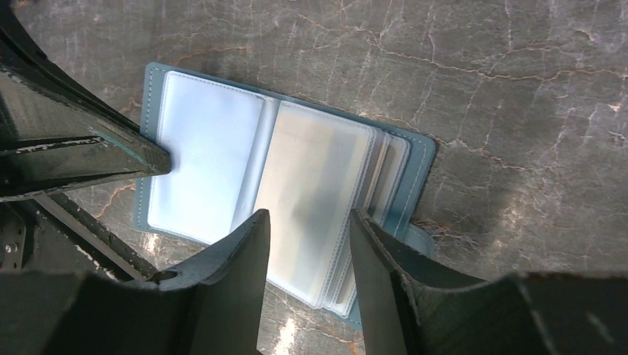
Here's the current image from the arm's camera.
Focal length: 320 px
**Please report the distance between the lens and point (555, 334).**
about 30 millimetres

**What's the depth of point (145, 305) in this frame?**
about 44 millimetres

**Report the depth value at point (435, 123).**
about 146 millimetres

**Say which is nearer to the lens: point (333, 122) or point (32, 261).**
point (333, 122)

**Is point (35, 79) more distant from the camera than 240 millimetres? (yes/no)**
no

